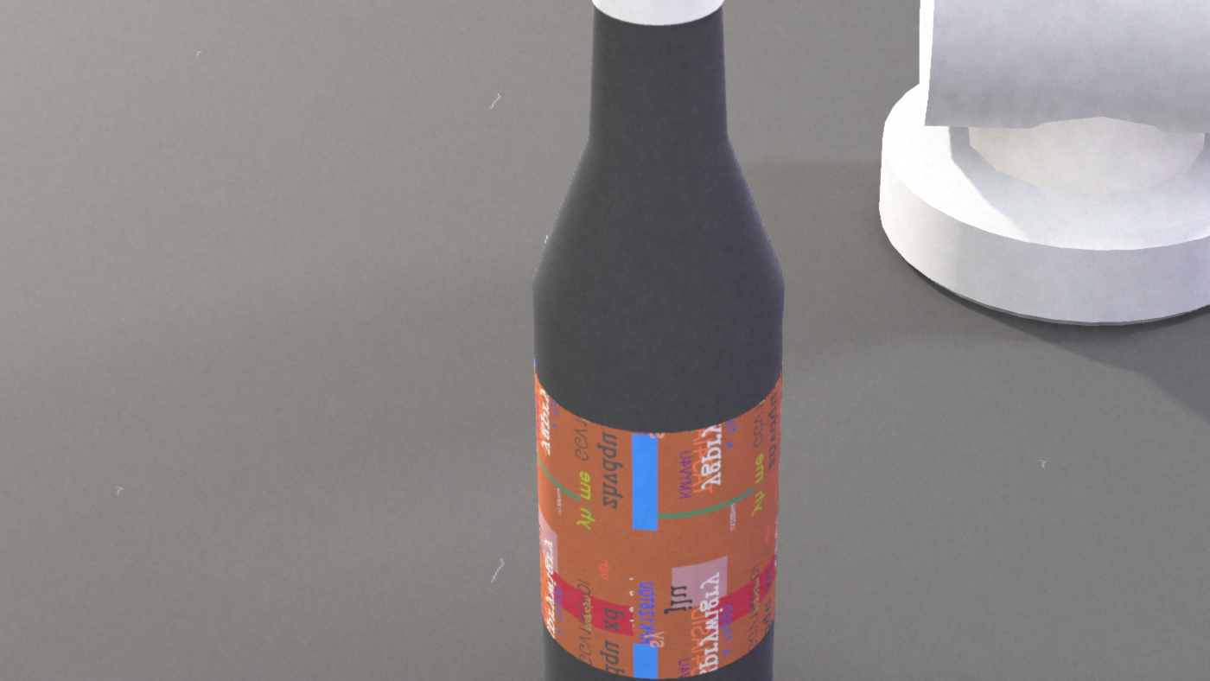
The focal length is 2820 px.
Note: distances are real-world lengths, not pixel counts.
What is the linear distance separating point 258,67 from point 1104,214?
33.5 centimetres

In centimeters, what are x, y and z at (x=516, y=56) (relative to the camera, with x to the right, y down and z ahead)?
(-3.3, -10.6, 105.7)

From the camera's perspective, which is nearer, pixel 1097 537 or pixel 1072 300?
pixel 1097 537

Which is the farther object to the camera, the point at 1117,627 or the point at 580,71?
the point at 580,71

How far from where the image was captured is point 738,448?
66.8 centimetres

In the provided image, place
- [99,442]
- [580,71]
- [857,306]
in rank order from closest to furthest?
1. [99,442]
2. [857,306]
3. [580,71]

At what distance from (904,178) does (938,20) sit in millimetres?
73

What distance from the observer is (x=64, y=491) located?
0.834 m

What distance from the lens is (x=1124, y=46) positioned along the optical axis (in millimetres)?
858

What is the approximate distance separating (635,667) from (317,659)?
0.365ft

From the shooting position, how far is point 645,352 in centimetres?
64.6

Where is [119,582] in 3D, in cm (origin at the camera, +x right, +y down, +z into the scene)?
(-13.7, 6.9, 79.8)

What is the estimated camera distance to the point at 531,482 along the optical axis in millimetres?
835

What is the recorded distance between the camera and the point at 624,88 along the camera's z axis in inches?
24.67

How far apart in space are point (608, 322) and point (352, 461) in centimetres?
21.7

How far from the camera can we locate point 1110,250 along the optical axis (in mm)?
881

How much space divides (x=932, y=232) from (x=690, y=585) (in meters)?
0.257

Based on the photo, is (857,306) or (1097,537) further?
(857,306)

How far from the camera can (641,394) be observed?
652mm

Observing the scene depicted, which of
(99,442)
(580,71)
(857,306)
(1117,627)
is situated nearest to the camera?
(1117,627)

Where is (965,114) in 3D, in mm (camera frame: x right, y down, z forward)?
(114, -71, 889)

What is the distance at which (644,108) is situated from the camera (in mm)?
627
